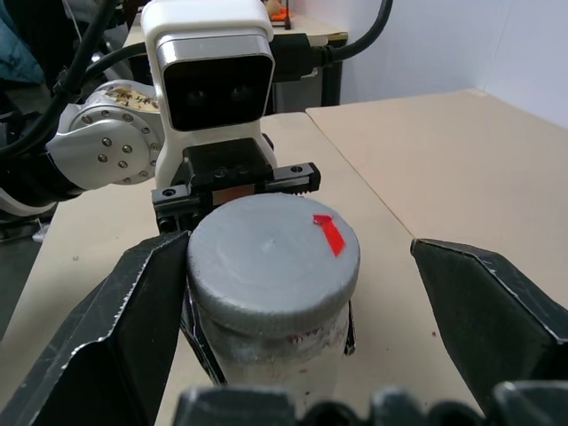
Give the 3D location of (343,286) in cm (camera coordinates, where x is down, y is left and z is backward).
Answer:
(1.8, -1.6, -8.6)

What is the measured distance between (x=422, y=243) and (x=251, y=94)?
0.088 meters

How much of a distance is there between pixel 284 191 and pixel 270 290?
3.06 inches

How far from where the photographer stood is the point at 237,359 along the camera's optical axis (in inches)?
3.56

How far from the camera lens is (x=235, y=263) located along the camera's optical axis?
91mm

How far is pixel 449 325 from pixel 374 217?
1.012 ft

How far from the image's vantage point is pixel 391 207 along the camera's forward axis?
39.0cm

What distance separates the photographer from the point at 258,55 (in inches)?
4.77

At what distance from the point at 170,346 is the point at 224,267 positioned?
0.074 ft

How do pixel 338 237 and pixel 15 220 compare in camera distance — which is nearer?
pixel 338 237

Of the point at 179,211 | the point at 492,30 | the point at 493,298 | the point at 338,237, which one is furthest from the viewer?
the point at 492,30

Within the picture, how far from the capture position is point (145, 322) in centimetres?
6.6

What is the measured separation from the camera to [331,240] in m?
0.097

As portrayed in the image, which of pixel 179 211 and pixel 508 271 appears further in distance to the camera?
pixel 179 211

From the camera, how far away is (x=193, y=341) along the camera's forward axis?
0.112 meters

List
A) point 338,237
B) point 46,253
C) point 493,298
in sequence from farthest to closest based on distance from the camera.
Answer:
point 46,253 > point 338,237 > point 493,298

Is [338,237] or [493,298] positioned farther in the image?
[338,237]

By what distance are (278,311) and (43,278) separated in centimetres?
32.9

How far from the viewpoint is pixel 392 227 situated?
1.214 ft

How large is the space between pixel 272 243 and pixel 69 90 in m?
0.140

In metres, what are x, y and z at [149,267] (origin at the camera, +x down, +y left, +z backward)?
(0.011, 0.026, -0.070)

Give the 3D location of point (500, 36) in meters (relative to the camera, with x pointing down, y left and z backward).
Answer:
(-0.333, -0.418, -0.656)

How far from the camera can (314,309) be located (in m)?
0.081
